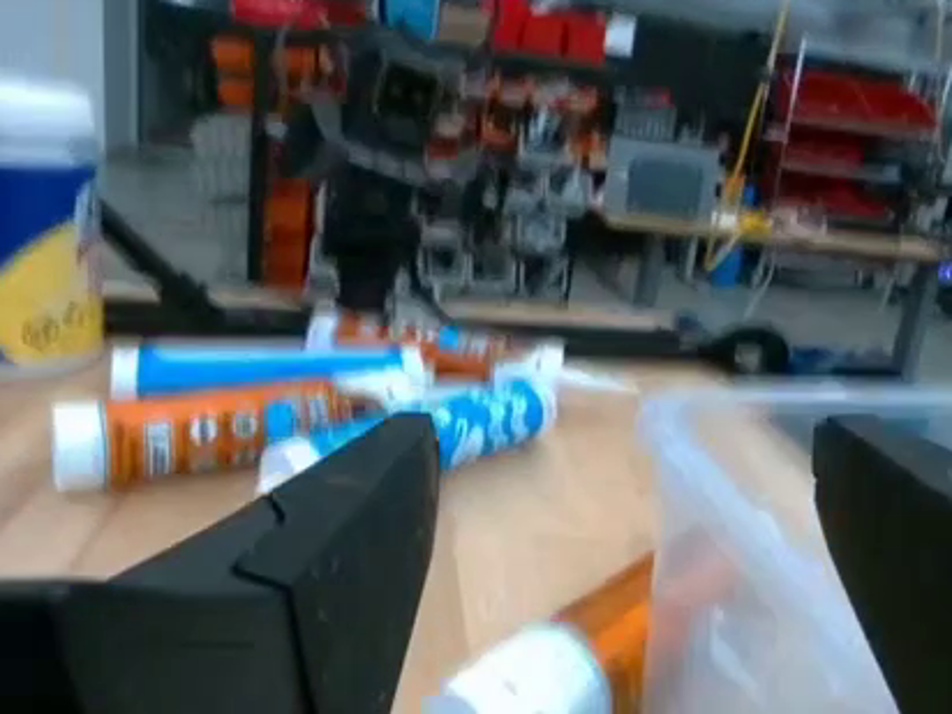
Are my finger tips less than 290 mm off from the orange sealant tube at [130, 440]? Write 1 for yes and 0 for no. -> 0
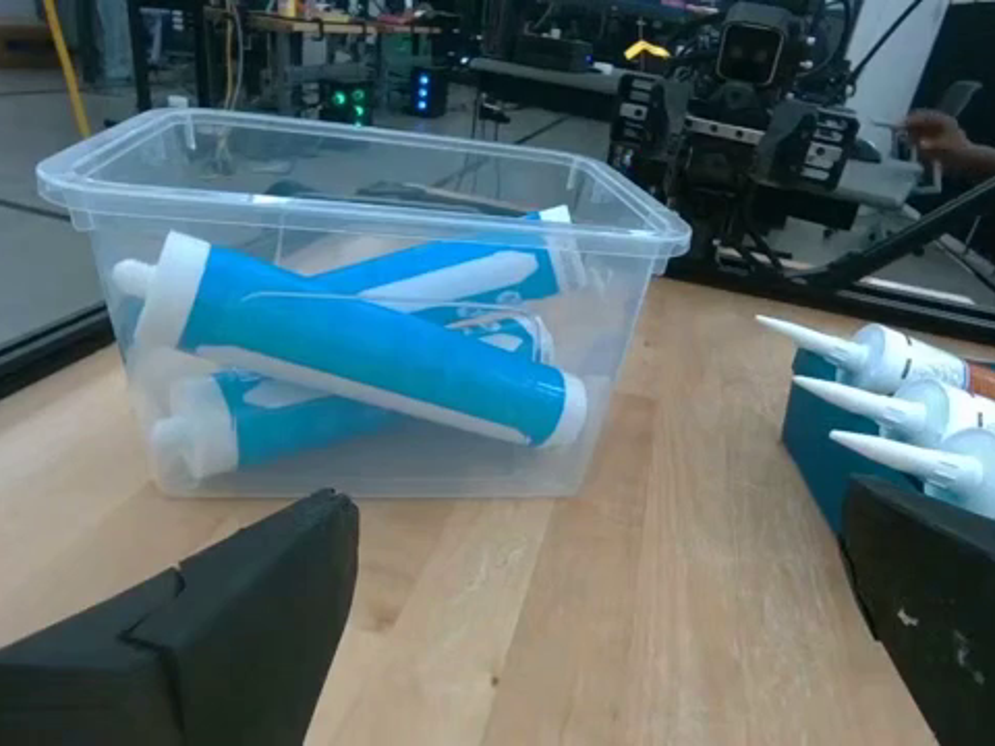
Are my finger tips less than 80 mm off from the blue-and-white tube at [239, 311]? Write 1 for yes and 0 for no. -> 0
